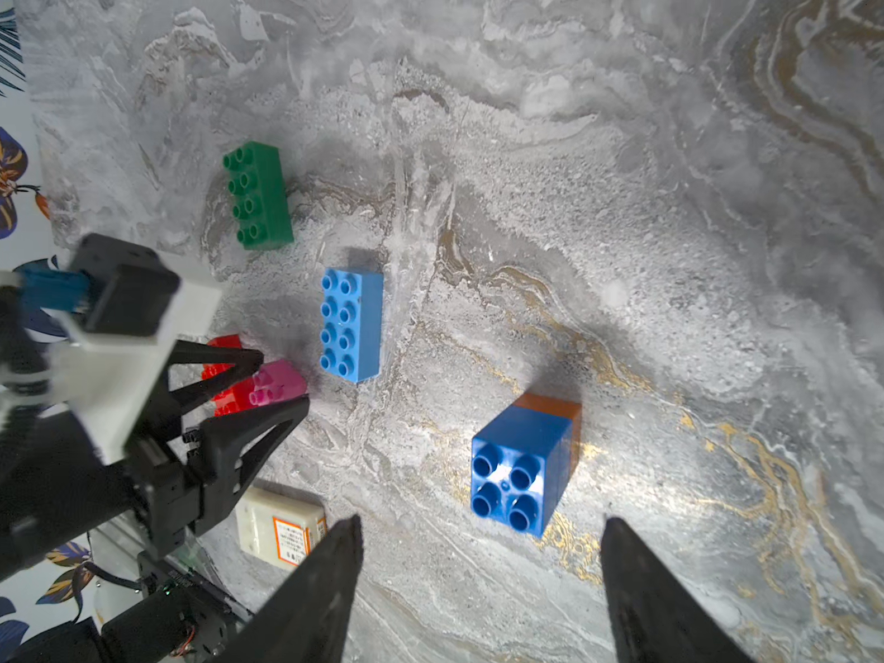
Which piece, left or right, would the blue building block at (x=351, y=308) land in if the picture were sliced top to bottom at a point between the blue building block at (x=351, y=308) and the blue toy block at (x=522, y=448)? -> Left.
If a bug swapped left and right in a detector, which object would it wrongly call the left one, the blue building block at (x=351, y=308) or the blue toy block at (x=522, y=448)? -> The blue toy block.
